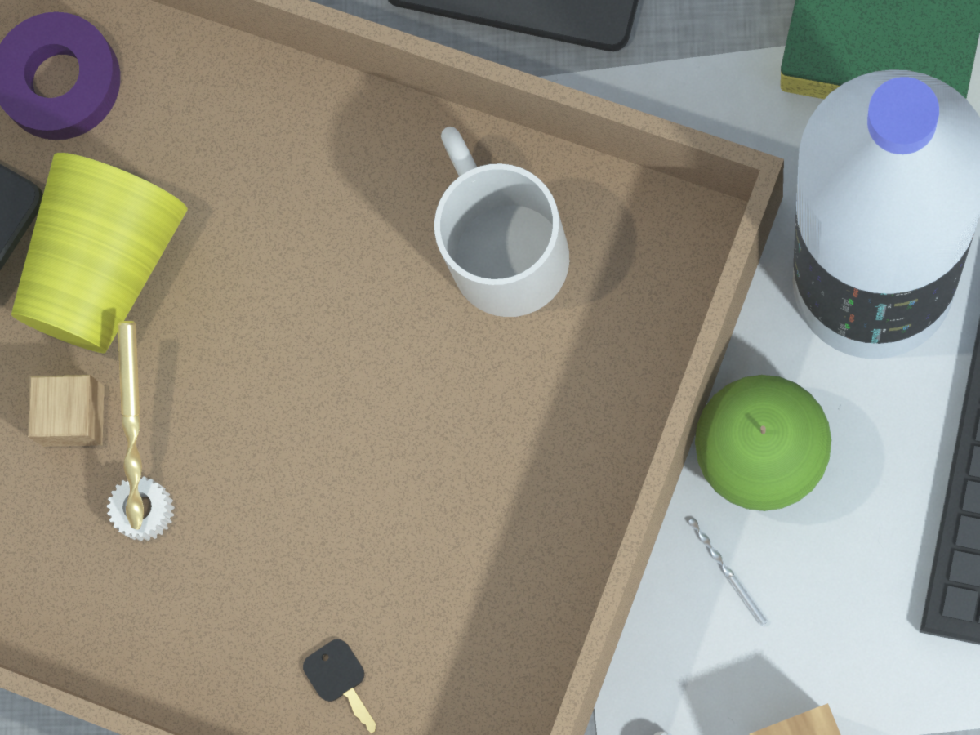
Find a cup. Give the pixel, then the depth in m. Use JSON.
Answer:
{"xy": [92, 250], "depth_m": 1.384}

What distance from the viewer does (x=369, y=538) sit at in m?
1.409

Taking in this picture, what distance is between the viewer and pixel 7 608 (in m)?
1.422

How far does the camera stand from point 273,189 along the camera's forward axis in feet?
4.774

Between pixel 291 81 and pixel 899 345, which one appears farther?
pixel 291 81

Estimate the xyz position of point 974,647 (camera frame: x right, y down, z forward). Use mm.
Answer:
(256, 148, 1367)

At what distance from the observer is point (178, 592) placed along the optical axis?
4.640ft

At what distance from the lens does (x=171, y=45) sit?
1479 mm

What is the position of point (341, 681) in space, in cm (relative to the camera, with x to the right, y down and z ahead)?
(-8.0, 16.9, 139.2)

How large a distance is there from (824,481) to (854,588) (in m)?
0.060

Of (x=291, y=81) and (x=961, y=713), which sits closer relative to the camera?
(x=961, y=713)

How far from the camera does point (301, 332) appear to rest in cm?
143.7

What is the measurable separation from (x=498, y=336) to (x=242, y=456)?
0.511 ft

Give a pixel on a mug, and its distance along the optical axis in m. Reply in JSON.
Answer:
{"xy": [500, 234], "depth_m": 1.432}

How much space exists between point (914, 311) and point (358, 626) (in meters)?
0.345

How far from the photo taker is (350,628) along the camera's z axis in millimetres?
1401

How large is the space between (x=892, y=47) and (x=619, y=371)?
9.01 inches

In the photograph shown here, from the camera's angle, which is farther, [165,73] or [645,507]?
[165,73]

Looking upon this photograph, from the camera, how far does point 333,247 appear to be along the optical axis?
144.5cm
